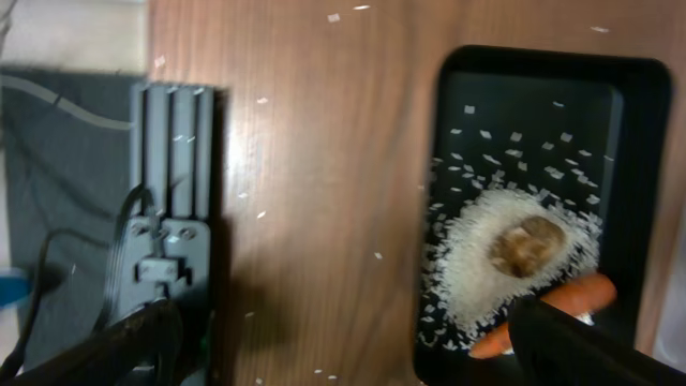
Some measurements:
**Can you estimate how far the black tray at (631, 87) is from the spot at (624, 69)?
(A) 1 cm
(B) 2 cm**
(B) 2 cm

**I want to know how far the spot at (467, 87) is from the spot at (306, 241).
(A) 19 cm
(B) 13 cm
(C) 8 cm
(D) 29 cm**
(A) 19 cm

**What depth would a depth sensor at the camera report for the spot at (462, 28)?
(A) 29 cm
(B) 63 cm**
(A) 29 cm

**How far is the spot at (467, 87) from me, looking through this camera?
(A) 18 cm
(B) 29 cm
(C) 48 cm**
(B) 29 cm

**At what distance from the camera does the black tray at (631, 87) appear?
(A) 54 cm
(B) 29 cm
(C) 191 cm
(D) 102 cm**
(B) 29 cm

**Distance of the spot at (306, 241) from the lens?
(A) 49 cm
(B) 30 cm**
(B) 30 cm

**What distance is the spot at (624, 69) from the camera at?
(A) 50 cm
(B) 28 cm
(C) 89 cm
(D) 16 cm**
(B) 28 cm

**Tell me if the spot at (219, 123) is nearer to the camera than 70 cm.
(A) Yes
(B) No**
(A) Yes

